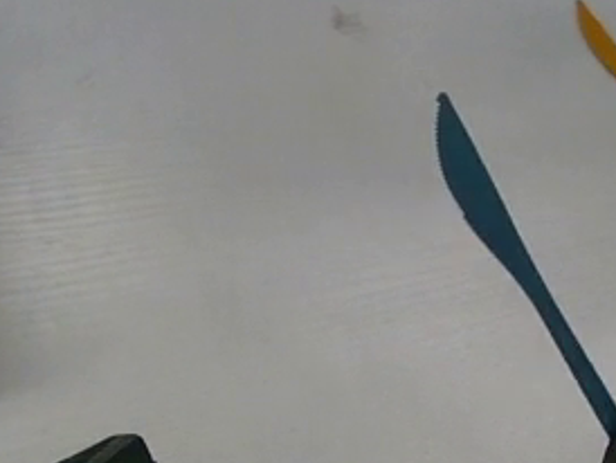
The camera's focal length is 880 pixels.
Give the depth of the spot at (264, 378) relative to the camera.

0.422 m.

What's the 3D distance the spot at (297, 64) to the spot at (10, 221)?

0.158 m.

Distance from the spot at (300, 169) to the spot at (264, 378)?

0.105 m.

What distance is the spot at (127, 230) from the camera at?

0.425 m.

